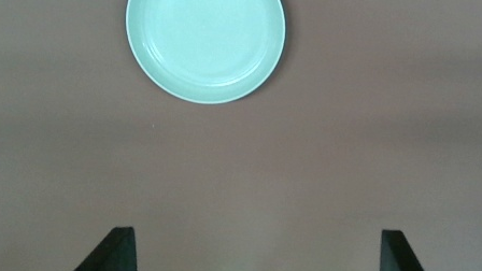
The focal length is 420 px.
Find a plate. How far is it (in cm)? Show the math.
Position in the image: (204, 24)
Endpoints: (126, 24), (284, 24)
Size in pixels = 284 - 126 = 158 px
Actual size: about 19.8 cm
Distance from the camera = focal length * actual size / size in pixels = 420 * 19.8 / 158 = 52.6 cm
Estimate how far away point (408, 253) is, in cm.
12.9
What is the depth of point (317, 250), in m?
0.645
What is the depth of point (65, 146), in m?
0.601
